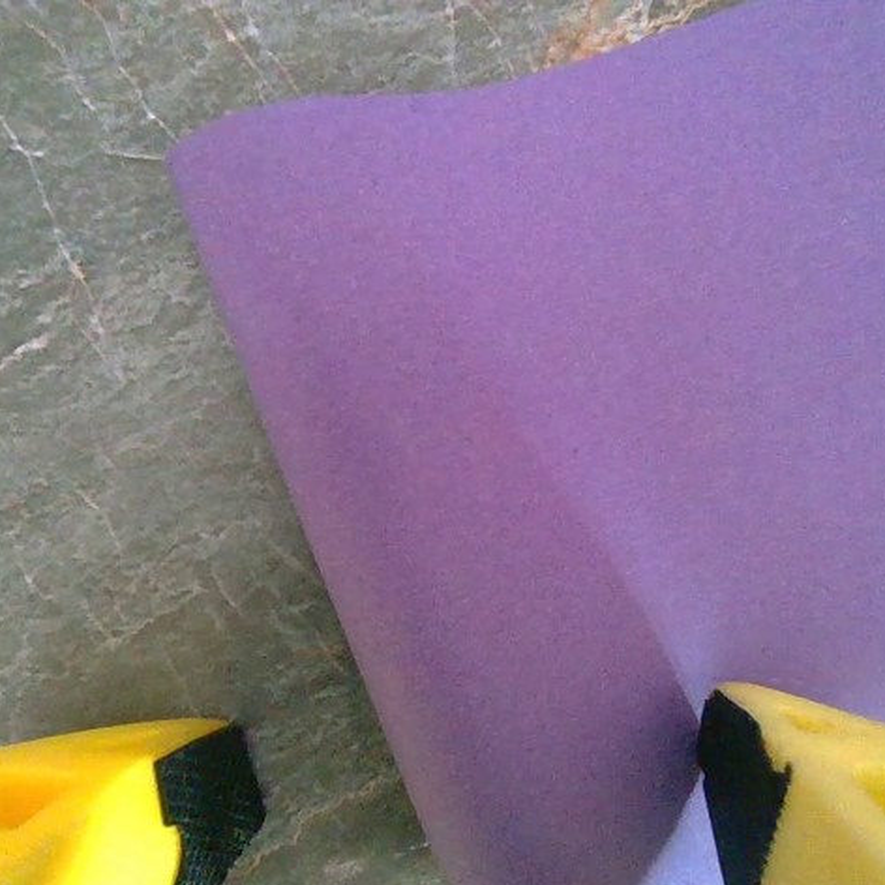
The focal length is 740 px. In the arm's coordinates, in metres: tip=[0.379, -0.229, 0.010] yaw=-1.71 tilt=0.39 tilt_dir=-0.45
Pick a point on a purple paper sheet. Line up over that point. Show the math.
Purple paper sheet: pixel (630, 389)
Where the gripper would land: (446, 724)
Offset right in the image ≈ 0.023 m
Offset up in the image ≈ 0.043 m
Image right, in the arm's axes = (cos(yaw), sin(yaw)) = (cos(-1.71), sin(-1.71)) = (-0.139, -0.990)
Image up, in the arm's axes = (-sin(yaw), cos(yaw)) = (0.990, -0.139)
Move = offset right × image right + offset up × image up = 0.023 × (-0.139, -0.990) + 0.043 × (0.990, -0.139) = (0.039, -0.029) m
Target = tip + move = (0.379, -0.229) + (0.039, -0.029) = (0.418, -0.258) m
Distance to move = √(0.039² + (-0.029)²) = 0.049 m
Lined up before moving (within 0.02 m)? 0.049 ≥ 0.02, so no
